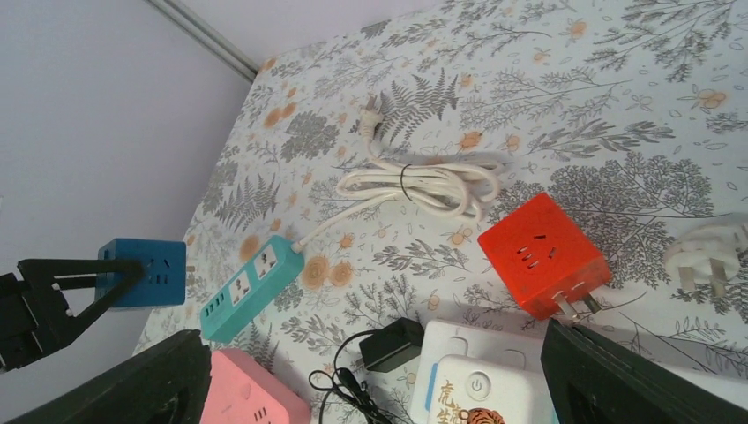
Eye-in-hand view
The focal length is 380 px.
Query: Which way along the image's horizontal axis does the dark blue cube adapter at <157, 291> need to go to meet the white plug at <702, 262>? Reply with left or right. Return JSON.
Result: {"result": "right"}
Query: Which item is closer to the fingertips of the robot's gripper, the teal power strip or the black plug at <391, 346>? Return JSON.
Result: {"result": "black plug"}
Query: If the white plug at <702, 262> stays put, does the dark blue cube adapter need a nudge closer to the camera or farther from the camera to meet it? Return JSON.
Result: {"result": "closer"}
Query: To place the white plug at <702, 262> at the black plug at <391, 346>, would a person move it down or up in the picture? Return JSON.
Result: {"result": "down"}
